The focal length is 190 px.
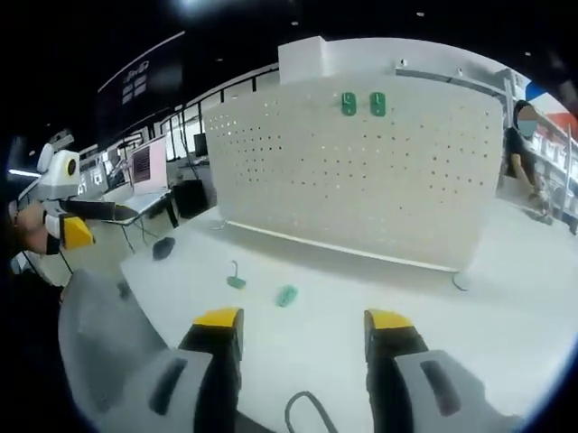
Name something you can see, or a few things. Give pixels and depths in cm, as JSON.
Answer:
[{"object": "white pegboard", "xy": [361, 171], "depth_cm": 33.4}]

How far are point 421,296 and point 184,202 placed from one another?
9.559 feet

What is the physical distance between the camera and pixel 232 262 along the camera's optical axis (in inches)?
16.33

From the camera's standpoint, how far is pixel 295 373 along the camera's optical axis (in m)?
0.192

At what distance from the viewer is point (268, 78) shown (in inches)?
124.35

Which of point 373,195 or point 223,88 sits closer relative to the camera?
point 373,195

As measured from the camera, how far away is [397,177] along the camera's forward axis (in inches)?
12.02

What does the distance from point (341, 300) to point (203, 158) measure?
9.845ft

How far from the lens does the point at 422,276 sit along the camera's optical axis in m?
0.326

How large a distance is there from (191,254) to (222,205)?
0.196 metres

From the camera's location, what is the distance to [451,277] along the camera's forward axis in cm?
30.4

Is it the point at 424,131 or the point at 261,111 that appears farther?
the point at 261,111

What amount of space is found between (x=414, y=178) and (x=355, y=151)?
11.7 cm

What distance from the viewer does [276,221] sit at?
1.603 feet

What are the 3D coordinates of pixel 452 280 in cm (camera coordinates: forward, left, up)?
(29.7, -31.6, -12.4)

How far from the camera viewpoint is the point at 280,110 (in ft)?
1.141

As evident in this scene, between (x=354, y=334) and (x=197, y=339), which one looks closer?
(x=197, y=339)

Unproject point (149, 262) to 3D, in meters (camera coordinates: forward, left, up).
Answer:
(0.413, 0.440, -0.117)
